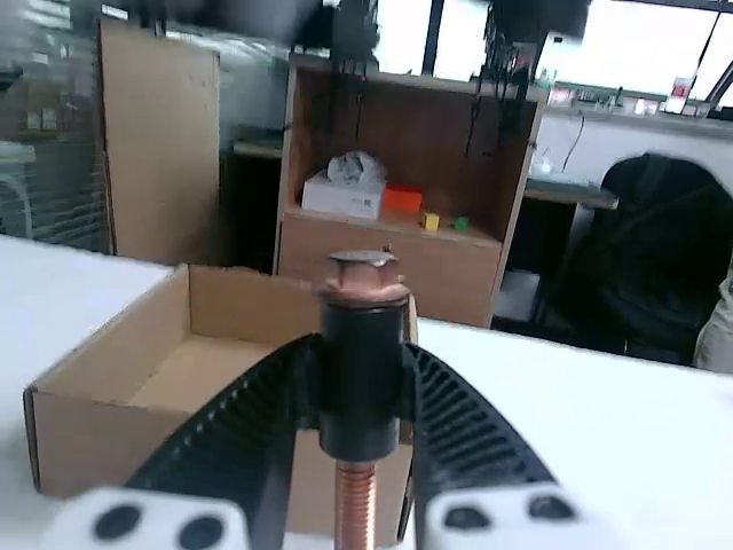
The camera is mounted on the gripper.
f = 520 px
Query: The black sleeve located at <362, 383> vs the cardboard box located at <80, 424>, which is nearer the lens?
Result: The black sleeve
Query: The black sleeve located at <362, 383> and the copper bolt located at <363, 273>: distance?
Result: ~0.025 metres
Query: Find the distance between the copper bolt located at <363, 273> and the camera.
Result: ~0.113 metres
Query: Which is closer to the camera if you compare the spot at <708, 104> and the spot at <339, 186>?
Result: The spot at <339, 186>
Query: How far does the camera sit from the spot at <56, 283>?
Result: ~0.384 metres
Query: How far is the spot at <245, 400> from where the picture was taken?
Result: ~0.104 metres
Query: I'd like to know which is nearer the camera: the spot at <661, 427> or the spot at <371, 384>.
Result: The spot at <371, 384>
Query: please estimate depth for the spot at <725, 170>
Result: ~1.533 metres
